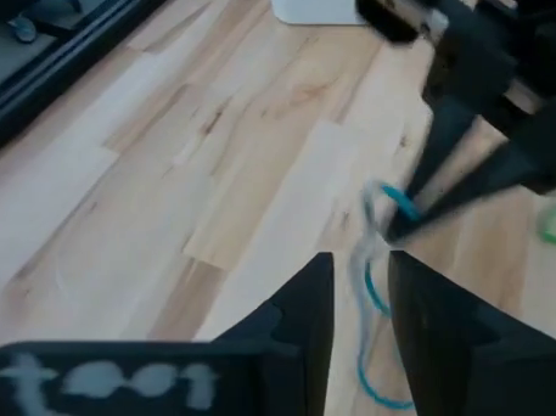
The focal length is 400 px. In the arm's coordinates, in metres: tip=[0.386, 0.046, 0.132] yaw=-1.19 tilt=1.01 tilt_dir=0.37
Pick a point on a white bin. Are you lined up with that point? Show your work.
White bin: pixel (310, 0)
Where the gripper would land, going straight down: (344, 387)
Offset right in the picture ≈ -0.027 m
Offset up in the picture ≈ 0.335 m
Picture right, in the arm's axes = (cos(yaw), sin(yaw)) = (cos(-1.19), sin(-1.19)) = (0.372, -0.928)
Picture up, in the arm's axes = (-sin(yaw), cos(yaw)) = (0.928, 0.372)
Move = offset right × picture right + offset up × picture up = -0.027 × (0.372, -0.928) + 0.335 × (0.928, 0.372) = (0.301, 0.150) m
New position = tip + move = (0.386, 0.046) + (0.301, 0.150) = (0.687, 0.196) m
Length of the move = √(0.301² + 0.150²) = 0.336 m
Lined up (within 0.02 m)? 0.336 ≥ 0.02, so no
